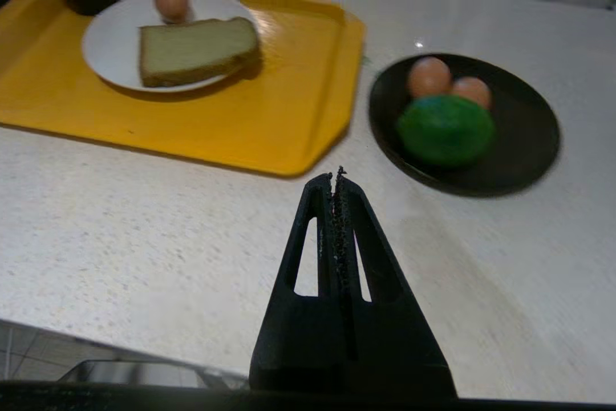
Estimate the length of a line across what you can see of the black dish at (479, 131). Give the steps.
True span ≈ 19.7 cm
Edges: (369, 95), (556, 157)
Span in pixels = sqrt((556 - 369)^2 + (157 - 95)^2) = 197 px
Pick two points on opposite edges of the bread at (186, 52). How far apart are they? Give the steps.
True span ≈ 12.9 cm
Edges: (139, 58), (259, 45)
Span in pixels = sqrt((259 - 139)^2 + (58 - 45)^2) = 121 px
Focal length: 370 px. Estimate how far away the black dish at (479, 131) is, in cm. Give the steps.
Depth = focal length * true span / span in pixels = 370 * 19.7 / 197 = 37.0 cm
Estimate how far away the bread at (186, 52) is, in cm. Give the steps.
Depth = focal length * true span / span in pixels = 370 * 12.9 / 121 = 39.4 cm
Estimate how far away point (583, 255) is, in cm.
32.4
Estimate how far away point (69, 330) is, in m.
0.27
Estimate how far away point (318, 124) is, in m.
0.37
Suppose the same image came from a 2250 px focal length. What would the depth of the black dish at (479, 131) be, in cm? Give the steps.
Depth = focal length * true span / span in pixels = 2250 * 19.7 / 197 = 225.0 cm
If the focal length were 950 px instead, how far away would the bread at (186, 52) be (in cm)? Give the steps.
Depth = focal length * true span / span in pixels = 950 * 12.9 / 121 = 101.3 cm
